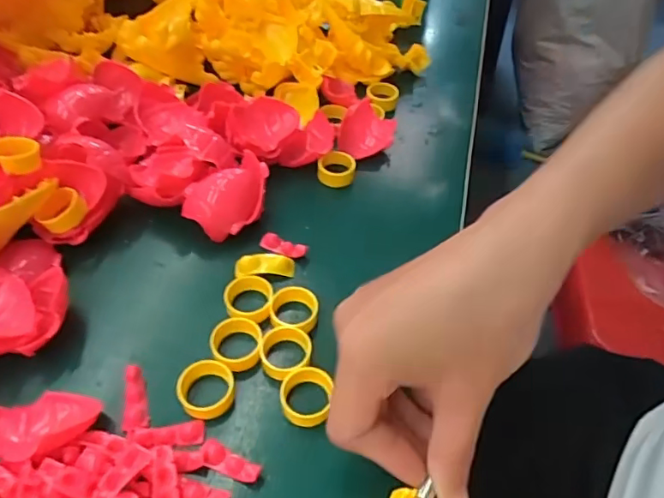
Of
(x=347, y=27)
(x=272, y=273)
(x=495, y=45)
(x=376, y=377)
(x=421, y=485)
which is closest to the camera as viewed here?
(x=376, y=377)

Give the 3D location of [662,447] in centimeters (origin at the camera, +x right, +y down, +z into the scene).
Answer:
(19.4, 11.6, 31.6)

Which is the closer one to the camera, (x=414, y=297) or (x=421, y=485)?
(x=414, y=297)

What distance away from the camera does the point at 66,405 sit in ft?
0.844

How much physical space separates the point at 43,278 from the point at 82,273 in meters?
0.034

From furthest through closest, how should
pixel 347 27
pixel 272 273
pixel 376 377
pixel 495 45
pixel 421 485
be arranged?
pixel 495 45, pixel 347 27, pixel 272 273, pixel 421 485, pixel 376 377

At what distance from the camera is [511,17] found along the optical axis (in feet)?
5.055

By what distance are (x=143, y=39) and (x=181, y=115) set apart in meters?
0.076

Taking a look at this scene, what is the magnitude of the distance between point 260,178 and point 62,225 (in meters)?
0.113

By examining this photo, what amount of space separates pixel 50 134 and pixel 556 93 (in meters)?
1.481

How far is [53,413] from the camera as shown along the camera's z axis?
256 millimetres

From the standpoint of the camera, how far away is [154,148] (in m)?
0.353

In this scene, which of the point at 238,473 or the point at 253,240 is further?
the point at 253,240

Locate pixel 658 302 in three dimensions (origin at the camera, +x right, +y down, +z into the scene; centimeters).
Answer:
(38.1, 6.2, 62.2)

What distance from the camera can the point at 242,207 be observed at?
12.68 inches

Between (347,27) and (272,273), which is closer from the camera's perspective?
(272,273)

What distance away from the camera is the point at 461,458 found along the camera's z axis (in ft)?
0.711

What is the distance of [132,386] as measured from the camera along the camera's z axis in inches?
10.31

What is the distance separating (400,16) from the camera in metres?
0.453

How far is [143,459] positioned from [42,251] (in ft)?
0.457

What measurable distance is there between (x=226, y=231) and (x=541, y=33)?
1526mm

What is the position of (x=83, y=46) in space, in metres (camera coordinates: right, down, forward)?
(-0.194, -0.159, 0.423)

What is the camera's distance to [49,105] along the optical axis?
0.343m
